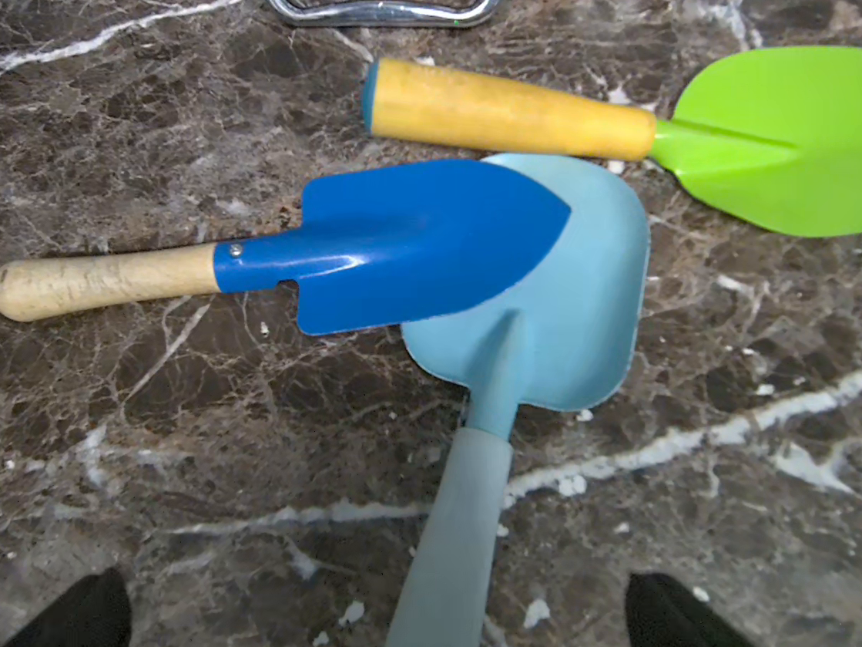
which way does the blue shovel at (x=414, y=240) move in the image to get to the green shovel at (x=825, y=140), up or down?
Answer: up
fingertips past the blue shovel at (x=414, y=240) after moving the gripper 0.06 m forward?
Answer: no
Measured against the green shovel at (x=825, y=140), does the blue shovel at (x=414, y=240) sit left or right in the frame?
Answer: left
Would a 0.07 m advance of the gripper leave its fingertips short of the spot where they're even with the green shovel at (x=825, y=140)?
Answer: yes
